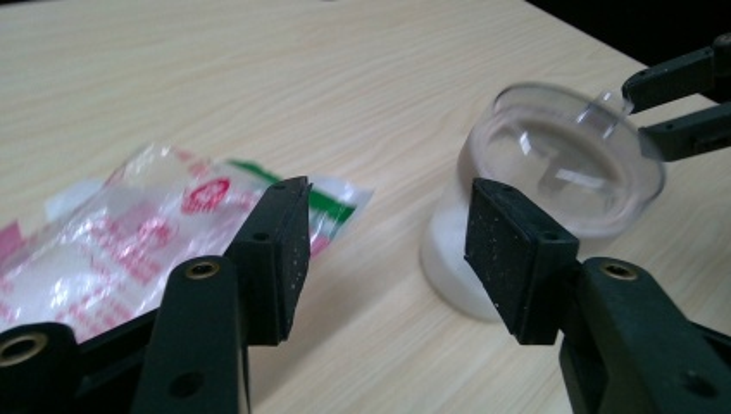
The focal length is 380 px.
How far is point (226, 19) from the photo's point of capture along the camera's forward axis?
38.6cm

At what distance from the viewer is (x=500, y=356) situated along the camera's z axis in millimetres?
204

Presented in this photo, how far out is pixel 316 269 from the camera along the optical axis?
22.3 centimetres

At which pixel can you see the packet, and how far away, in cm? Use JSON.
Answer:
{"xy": [130, 237], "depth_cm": 17.6}

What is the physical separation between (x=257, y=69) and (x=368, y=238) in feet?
0.658

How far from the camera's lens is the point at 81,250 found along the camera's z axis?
0.164 metres

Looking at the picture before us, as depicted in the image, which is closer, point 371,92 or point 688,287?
point 688,287

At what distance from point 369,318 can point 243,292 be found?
142 mm

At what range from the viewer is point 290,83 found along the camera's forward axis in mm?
332

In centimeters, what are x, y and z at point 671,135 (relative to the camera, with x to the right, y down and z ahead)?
(14.8, -3.5, 17.9)

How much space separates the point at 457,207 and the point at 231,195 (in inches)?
4.68

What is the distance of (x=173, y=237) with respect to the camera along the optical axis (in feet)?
0.595

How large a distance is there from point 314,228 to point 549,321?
129 millimetres

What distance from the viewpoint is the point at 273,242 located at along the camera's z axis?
0.075 meters

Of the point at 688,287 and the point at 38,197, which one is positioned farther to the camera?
the point at 688,287

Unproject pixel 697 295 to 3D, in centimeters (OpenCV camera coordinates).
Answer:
(22.1, 5.9, 24.7)

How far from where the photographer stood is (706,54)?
0.200 m
